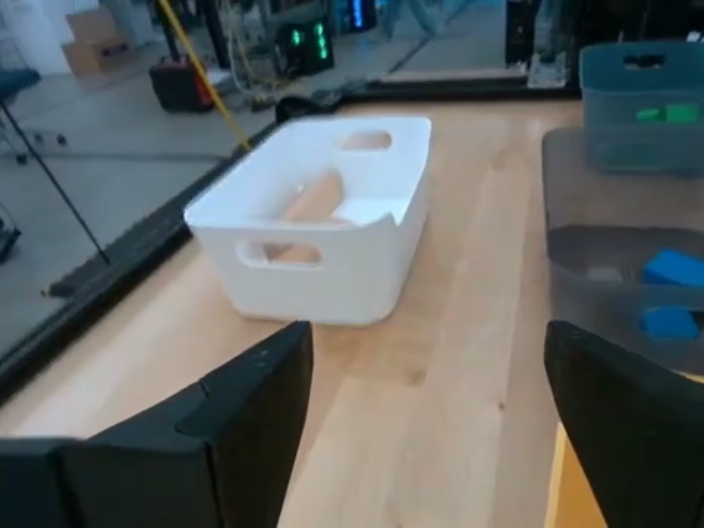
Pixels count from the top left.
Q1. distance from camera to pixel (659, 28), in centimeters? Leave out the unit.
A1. 85.4

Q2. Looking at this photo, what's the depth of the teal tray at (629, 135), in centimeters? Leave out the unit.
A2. 33.2

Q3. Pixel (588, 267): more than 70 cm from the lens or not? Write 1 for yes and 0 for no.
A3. 0

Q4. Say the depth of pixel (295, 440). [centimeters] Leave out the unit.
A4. 9.3

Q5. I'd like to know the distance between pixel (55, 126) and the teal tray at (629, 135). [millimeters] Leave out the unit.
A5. 5224

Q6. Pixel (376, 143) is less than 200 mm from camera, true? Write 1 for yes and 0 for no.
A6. 0

